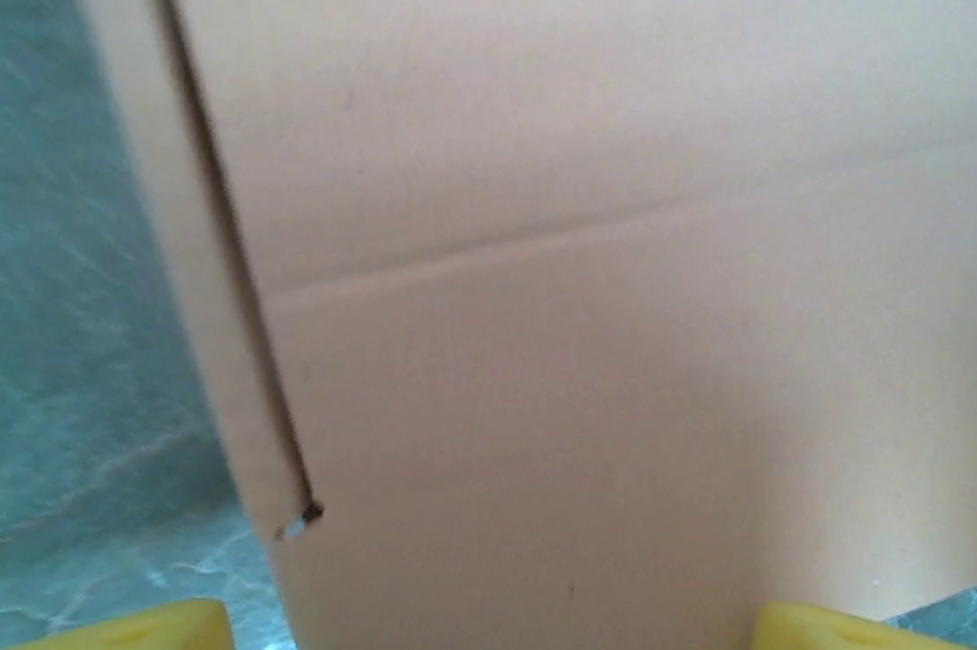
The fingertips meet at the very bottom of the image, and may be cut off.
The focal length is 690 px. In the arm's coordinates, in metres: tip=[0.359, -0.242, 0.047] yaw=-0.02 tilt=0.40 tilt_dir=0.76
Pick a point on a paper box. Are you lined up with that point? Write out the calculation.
Paper box: at (595, 397)
Where the gripper would land: (490, 633)
Offset right in the image ≈ 0.009 m
Offset up in the image ≈ 0.034 m
Image right, in the arm's axes = (cos(yaw), sin(yaw)) = (cos(-0.02), sin(-0.02)) = (1.000, -0.020)
Image up, in the arm's axes = (-sin(yaw), cos(yaw)) = (0.020, 1.000)
Move = offset right * image right + offset up * image up = 0.009 * (1.000, -0.020) + 0.034 * (0.020, 1.000) = (0.010, 0.034) m
Goal = tip + move = (0.359, -0.242) + (0.010, 0.034) = (0.369, -0.208) m
Distance to move = sqrt(0.010^2 + 0.034^2) = 0.035 m
Lined up (within 0.02 m)? 0.035 >= 0.02, so no
